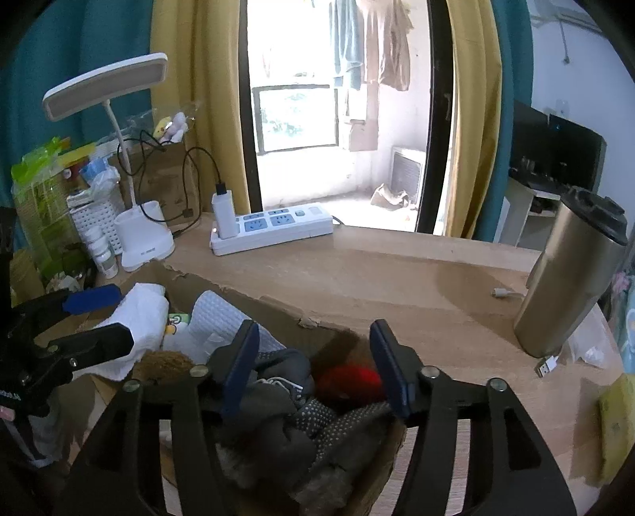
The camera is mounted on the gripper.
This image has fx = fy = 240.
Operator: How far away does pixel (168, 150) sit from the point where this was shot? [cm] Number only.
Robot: 34.2
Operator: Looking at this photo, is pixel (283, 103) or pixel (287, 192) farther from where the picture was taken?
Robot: pixel (287, 192)
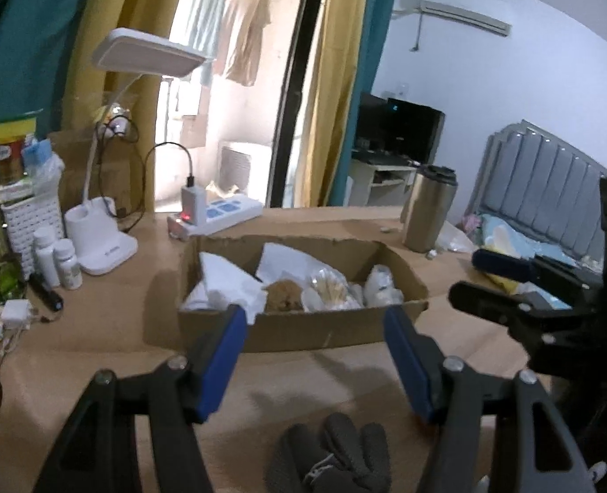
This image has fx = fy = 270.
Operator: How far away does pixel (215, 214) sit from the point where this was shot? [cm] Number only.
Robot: 46.1
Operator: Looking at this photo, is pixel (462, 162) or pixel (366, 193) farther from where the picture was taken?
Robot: pixel (462, 162)
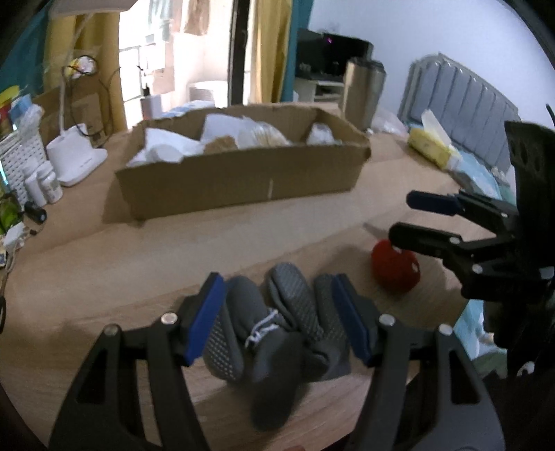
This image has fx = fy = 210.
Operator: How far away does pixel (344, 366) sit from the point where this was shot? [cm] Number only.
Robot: 10.3
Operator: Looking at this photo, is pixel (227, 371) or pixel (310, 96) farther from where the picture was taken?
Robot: pixel (310, 96)
